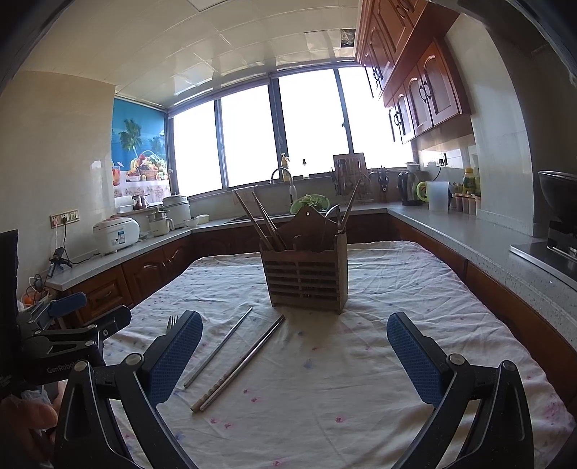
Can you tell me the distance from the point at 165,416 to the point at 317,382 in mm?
193

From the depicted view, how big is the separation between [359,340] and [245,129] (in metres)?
2.337

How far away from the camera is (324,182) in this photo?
1.876 metres

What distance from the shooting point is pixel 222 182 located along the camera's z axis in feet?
7.330

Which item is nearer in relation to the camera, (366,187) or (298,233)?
(298,233)

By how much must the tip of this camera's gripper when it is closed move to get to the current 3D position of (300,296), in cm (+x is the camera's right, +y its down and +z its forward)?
(1.2, 5.3, 27.5)

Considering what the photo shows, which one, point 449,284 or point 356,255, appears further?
point 356,255

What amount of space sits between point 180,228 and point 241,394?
1.839m

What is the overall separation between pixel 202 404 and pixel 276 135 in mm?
2239

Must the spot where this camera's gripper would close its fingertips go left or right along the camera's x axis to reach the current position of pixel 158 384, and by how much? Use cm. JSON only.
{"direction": "left", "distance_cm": 5.1}

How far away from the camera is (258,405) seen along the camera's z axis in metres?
0.203

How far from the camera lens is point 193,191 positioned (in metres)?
2.336

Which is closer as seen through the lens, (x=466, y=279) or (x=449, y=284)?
(x=449, y=284)

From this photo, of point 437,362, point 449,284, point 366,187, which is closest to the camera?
point 437,362

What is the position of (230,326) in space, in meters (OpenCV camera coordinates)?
(-0.114, 0.142, 0.375)

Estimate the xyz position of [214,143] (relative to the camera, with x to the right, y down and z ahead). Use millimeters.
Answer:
(-866, -1153, 2148)

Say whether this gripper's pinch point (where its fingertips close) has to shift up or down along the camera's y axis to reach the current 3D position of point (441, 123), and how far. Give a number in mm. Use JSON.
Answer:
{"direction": "up", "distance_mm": 666}

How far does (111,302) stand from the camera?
2.761 feet

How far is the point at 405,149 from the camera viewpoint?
181.0 cm

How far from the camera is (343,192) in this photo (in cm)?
170.2

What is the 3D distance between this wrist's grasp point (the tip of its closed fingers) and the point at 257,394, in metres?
0.170

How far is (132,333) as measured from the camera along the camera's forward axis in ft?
1.142

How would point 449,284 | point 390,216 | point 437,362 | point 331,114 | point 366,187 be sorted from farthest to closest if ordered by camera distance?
1. point 331,114
2. point 366,187
3. point 390,216
4. point 449,284
5. point 437,362

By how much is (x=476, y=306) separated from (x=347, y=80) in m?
2.332

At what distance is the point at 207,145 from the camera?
2.169 m

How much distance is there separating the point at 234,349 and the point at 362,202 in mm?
1612

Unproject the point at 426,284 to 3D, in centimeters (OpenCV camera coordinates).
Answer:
(28.2, 7.7, 40.7)
